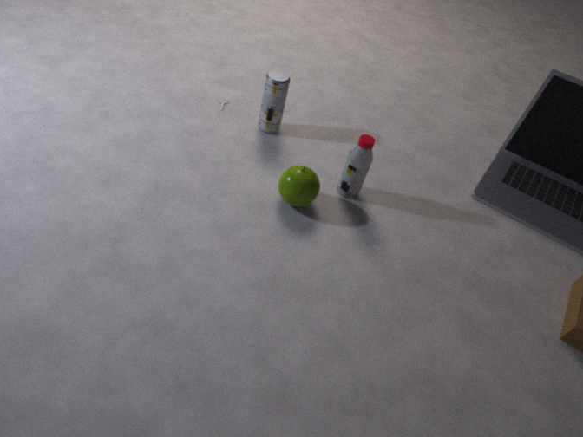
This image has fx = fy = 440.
Prompt: Are the camera and the bottle located at (356,167) separated by more than 400 millimetres?
Response: yes

Prompt: Are the camera and the laptop located at (575,172) separated by more than 2500 millimetres?
Response: no

Prompt: Are the camera and the can located at (273,101) separated by more than 2000 millimetres?
Response: no

Prompt: Are the camera and the spot at (497,172) separated by more than 2300 millimetres?
Response: no

Prompt: Are the camera and the spot at (199,219) separated by more than 400 millimetres?
Response: yes

Prompt: Are the camera and the spot at (122,421) separated by more than 300 millimetres?
Response: yes

